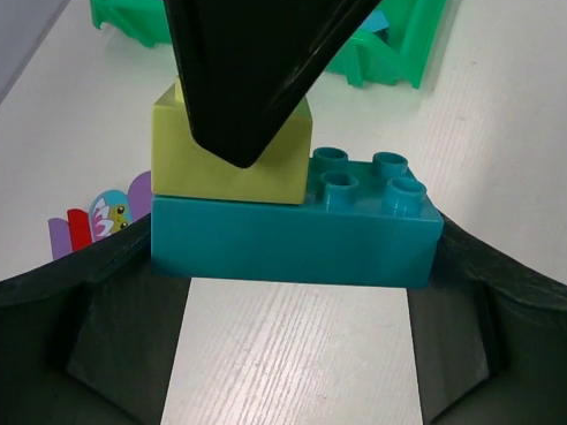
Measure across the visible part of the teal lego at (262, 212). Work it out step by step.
Physical span ≈ 6.2 cm
Endpoints: (152, 207), (443, 221)
Span in pixels = √((443 - 152)² + (221 - 207)²) = 291 px
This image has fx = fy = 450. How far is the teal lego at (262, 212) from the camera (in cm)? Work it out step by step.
Distance from the camera = focal length · physical span / span in pixels = 450 · 6.2 / 291 = 9.6 cm
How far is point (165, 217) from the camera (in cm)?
9.2
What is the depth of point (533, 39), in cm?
38.0
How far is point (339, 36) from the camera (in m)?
0.073
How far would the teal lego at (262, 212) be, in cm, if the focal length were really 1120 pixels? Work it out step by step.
Distance from the camera = focal length · physical span / span in pixels = 1120 · 6.2 / 291 = 23.9 cm
